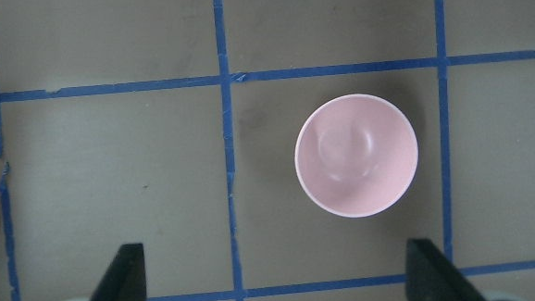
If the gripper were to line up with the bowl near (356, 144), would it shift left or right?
right
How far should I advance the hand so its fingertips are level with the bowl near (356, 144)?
approximately 0.301 m
